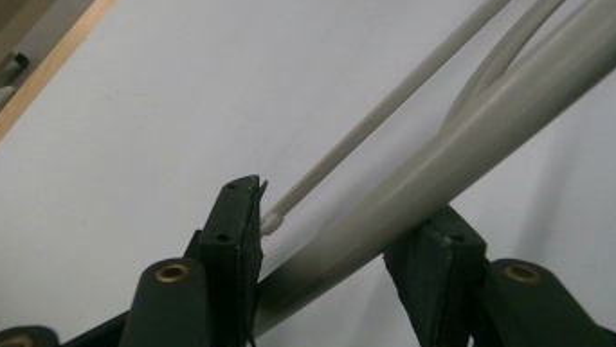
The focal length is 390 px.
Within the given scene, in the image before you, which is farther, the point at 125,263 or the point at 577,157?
the point at 125,263

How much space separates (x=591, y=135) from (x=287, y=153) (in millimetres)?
134

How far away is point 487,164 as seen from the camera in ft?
0.24

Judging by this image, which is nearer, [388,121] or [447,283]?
[447,283]

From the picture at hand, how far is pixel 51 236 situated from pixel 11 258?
0.03m

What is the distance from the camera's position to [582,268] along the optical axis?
141 millimetres

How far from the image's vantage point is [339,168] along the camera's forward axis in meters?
0.20

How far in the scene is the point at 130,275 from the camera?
20.7cm

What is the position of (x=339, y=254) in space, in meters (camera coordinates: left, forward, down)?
(-0.007, 0.085, 0.018)

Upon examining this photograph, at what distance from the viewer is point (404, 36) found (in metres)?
0.23

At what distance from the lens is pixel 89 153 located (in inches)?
10.78

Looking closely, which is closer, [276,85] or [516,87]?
[516,87]

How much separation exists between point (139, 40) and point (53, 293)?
0.21m

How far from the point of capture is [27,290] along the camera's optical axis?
22.8 centimetres

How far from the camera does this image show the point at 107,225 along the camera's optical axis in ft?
0.76

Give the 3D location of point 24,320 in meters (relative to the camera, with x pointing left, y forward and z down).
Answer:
(0.168, 0.217, 0.087)

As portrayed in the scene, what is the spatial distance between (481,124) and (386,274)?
4.13 inches

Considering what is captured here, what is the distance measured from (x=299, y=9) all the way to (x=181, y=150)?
0.12 meters

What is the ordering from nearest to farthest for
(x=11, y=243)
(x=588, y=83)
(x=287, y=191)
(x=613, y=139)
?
1. (x=588, y=83)
2. (x=613, y=139)
3. (x=287, y=191)
4. (x=11, y=243)

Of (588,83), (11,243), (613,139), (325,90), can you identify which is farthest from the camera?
(11,243)

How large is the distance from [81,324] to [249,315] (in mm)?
172

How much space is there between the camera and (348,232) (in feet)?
0.28

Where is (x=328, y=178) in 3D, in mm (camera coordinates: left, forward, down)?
(-10, 195, 3)
